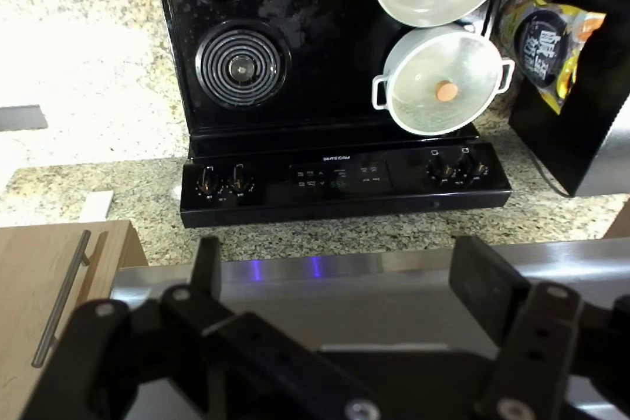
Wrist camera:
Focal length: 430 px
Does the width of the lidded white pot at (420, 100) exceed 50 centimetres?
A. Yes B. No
B. No
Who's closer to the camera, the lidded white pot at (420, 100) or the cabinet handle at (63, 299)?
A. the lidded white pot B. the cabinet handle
B. the cabinet handle
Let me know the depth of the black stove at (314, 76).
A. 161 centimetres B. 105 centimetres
B. 105 centimetres
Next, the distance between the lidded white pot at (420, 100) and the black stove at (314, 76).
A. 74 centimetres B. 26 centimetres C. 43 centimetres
B. 26 centimetres
